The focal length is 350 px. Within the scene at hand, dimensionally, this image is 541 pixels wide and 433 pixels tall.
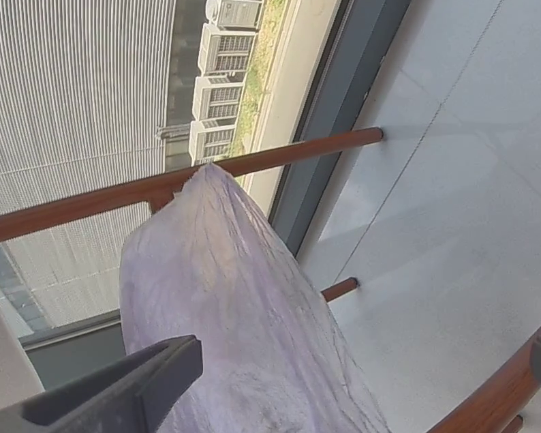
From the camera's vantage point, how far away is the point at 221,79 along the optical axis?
0.57 metres

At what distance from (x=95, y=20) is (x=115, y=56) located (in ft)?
0.21

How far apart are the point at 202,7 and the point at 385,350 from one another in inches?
28.63

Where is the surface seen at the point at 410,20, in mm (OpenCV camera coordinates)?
(204, -299, 458)

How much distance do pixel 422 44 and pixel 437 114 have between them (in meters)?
0.11

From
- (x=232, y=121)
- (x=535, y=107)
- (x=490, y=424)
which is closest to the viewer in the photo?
(x=490, y=424)

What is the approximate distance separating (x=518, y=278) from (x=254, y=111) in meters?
0.53

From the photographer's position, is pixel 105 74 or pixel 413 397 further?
pixel 413 397

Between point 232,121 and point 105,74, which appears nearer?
point 105,74

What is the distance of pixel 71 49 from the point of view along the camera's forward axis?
1.457ft

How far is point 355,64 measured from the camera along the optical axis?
1.709ft

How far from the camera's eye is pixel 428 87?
1.531 ft

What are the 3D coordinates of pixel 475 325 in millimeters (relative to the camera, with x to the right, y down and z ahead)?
(320, 186, 500)

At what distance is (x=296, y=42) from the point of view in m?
0.56

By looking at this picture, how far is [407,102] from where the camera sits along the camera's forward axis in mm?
510

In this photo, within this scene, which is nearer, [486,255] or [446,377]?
[486,255]

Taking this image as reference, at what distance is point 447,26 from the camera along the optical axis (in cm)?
40.8

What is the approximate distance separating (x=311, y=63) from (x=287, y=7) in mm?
130

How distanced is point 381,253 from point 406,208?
0.389ft

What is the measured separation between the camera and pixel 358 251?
715 millimetres

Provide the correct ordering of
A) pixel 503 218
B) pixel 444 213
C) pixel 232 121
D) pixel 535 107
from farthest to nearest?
1. pixel 232 121
2. pixel 444 213
3. pixel 503 218
4. pixel 535 107

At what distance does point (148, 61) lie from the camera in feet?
1.62

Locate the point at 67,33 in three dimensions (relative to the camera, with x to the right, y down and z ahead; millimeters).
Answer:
(-284, -231, 422)
